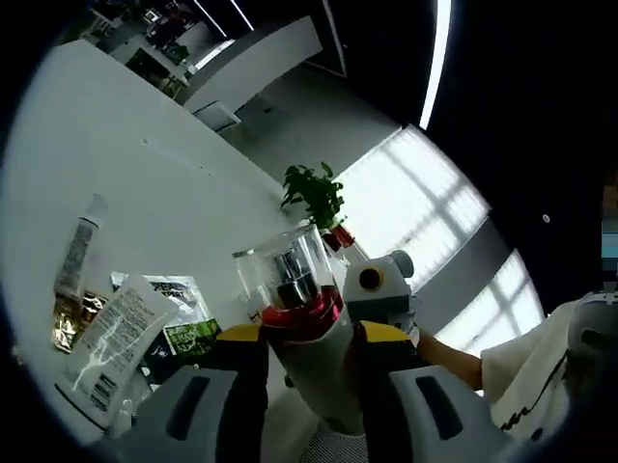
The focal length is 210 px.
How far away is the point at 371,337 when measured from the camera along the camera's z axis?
85mm

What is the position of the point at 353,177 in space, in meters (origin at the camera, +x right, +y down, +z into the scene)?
(0.522, -0.703, 2.572)

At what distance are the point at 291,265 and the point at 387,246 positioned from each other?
247.6 centimetres

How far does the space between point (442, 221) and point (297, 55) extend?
3.043 meters

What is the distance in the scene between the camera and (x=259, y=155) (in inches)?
112.33

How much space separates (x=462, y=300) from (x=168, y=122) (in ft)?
9.881

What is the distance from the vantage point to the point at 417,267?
2.242m

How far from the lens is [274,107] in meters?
2.910

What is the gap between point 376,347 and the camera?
76 mm

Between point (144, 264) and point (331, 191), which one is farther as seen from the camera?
point (331, 191)

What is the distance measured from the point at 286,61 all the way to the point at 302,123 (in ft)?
3.433

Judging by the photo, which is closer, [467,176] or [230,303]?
[230,303]

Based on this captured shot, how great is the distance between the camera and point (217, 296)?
0.247 metres

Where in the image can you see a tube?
(77, 253)

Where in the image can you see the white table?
(116, 183)

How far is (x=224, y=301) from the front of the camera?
0.251 metres

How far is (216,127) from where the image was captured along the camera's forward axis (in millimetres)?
1165

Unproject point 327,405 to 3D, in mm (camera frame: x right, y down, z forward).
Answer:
(8, 101, 86)

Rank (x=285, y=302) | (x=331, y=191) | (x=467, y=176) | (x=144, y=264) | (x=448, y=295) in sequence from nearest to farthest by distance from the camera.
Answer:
1. (x=285, y=302)
2. (x=144, y=264)
3. (x=331, y=191)
4. (x=448, y=295)
5. (x=467, y=176)
